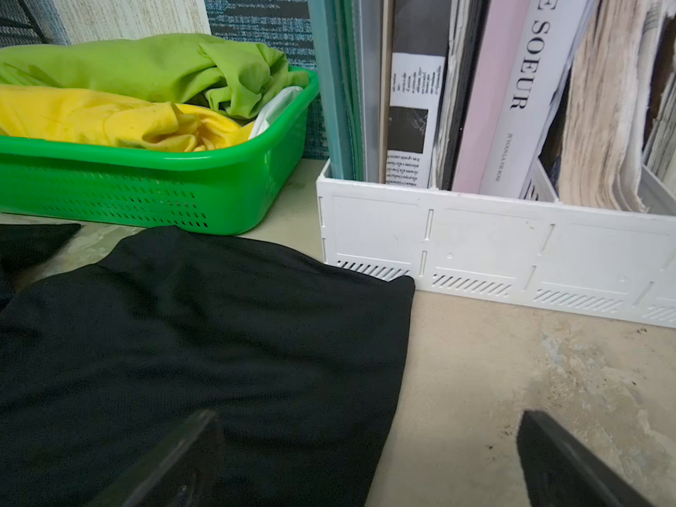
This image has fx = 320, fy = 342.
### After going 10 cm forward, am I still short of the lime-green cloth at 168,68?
Yes.

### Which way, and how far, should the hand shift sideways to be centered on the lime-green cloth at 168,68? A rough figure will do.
Left: 19 cm.

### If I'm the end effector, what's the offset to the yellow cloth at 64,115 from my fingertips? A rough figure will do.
Left: 25 cm, up: 6 cm, forward: 21 cm.

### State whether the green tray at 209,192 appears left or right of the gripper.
Left.

